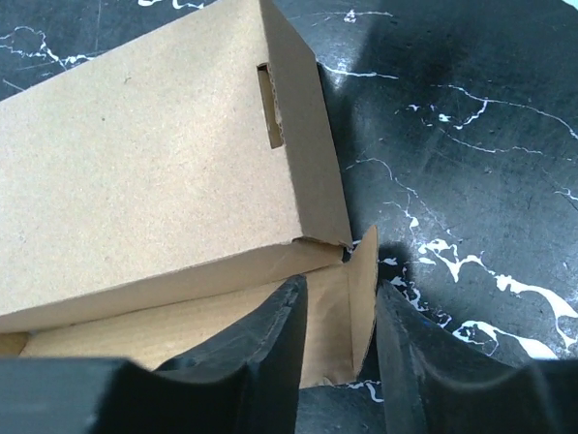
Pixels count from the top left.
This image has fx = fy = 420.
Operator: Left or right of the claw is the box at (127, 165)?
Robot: left
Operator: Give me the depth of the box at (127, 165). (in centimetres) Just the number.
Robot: 15.0
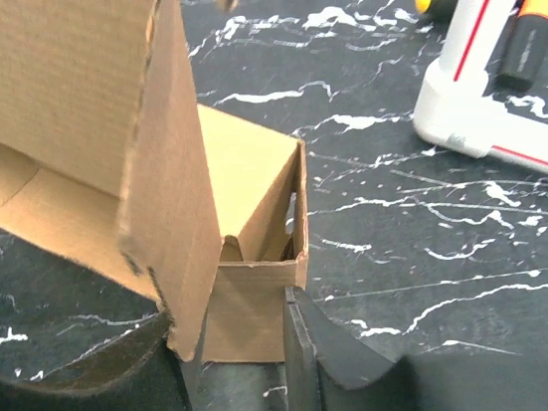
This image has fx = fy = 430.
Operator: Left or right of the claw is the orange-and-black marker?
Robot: right
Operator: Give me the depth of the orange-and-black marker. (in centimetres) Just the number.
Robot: 32.0
